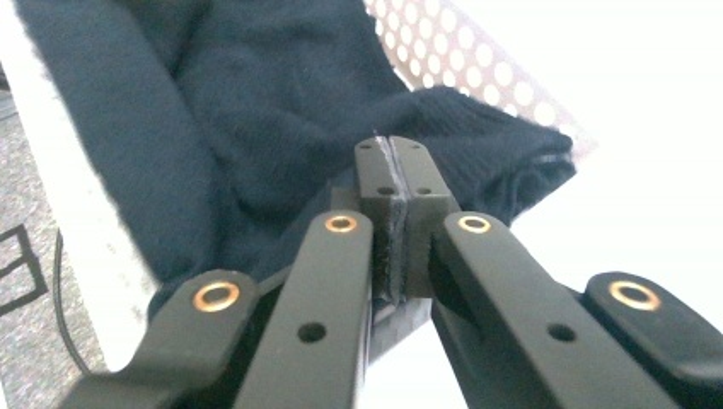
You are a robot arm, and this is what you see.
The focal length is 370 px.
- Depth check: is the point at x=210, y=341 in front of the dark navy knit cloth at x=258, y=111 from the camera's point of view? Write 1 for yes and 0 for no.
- 1
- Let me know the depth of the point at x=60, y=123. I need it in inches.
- 6.5 in
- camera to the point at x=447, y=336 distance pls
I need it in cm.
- 8.2 cm
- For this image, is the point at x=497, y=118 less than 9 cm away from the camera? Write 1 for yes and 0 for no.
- 0
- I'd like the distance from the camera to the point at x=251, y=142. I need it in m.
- 0.219 m
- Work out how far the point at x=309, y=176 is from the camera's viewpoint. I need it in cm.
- 20.9 cm
